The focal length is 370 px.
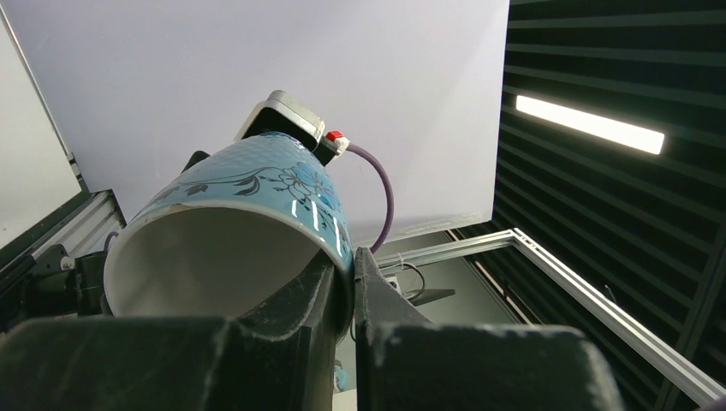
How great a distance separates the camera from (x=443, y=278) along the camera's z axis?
358.4 centimetres

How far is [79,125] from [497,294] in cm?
333.7

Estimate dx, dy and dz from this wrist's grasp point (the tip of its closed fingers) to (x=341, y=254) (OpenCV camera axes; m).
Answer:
(-0.001, -0.002, -0.029)

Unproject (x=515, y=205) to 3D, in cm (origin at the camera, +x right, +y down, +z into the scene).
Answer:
(130.7, -3.5, 311.8)

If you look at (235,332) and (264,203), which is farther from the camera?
(264,203)

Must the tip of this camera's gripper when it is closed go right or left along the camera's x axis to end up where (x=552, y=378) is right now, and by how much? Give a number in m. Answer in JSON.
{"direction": "right", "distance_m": 0.021}

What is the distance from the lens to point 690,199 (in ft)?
6.125

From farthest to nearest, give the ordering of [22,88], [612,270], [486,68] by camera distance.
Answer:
[612,270] → [486,68] → [22,88]

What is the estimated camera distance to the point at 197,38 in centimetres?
67.4

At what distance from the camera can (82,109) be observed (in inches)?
26.63

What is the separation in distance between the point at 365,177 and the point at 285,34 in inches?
14.01

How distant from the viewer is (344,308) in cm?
13.1

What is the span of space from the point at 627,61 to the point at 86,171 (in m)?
2.426

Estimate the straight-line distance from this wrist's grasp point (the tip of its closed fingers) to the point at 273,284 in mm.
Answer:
46

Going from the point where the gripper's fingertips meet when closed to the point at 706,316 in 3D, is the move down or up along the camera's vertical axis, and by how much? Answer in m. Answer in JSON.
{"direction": "down", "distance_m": 0.540}

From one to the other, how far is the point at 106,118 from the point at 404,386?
0.841 meters

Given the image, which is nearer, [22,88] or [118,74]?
[22,88]

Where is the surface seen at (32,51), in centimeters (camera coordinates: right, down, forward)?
(-56.0, -26.9, 62.4)

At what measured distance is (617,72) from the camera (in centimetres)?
201.8

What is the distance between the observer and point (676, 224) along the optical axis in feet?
6.425

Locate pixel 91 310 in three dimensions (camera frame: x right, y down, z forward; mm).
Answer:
(-341, 127, 463)

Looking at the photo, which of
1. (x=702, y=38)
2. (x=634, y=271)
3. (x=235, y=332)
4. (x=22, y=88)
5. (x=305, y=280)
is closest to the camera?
(x=235, y=332)

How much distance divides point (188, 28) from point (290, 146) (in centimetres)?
64.8

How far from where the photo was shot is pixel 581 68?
2228 millimetres

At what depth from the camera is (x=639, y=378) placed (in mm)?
2426

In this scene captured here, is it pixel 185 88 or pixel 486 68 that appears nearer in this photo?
pixel 185 88

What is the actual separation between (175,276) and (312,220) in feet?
0.224
